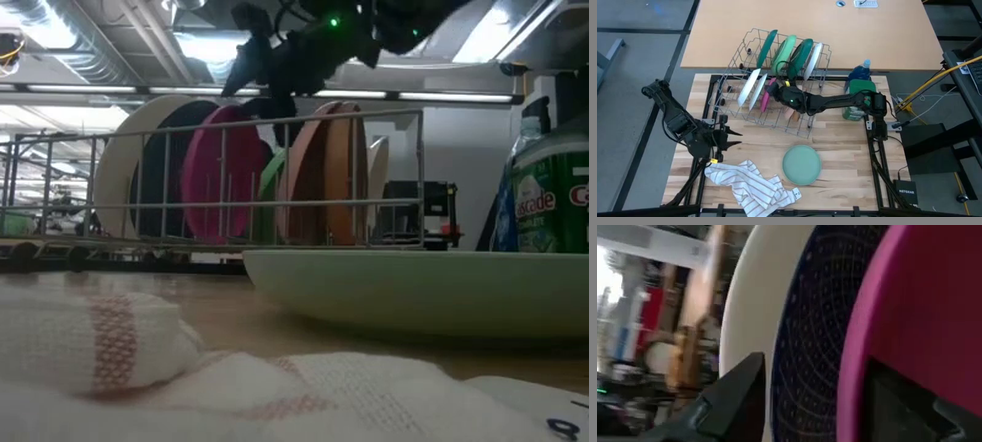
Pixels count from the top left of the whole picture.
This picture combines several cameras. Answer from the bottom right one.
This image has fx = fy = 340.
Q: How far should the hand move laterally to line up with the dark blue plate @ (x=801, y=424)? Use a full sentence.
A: The horizontal offset in the image from the tool tip to the dark blue plate @ (x=801, y=424) is 2 mm left.
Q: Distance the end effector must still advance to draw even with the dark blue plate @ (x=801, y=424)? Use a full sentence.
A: Depth-wise, along the approach, the dark blue plate @ (x=801, y=424) lies in front of the fingers by 11 mm.
